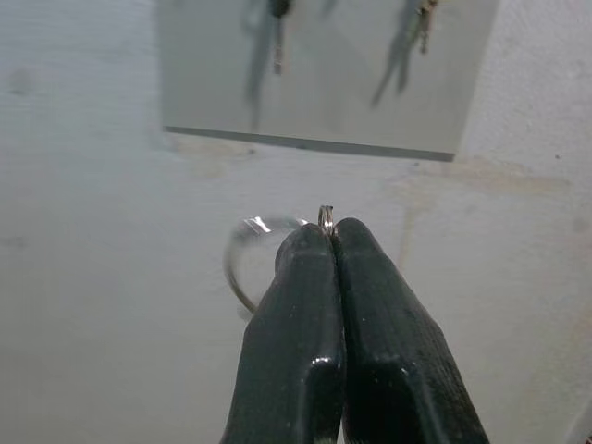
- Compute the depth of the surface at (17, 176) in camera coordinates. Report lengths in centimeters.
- 40.3 centimeters
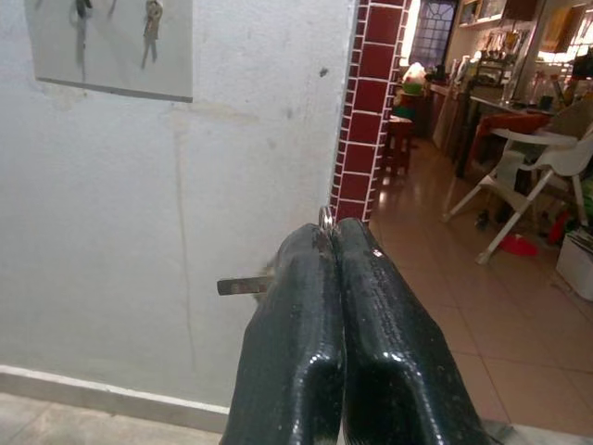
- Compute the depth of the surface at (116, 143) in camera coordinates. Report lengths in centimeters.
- 70.0 centimeters
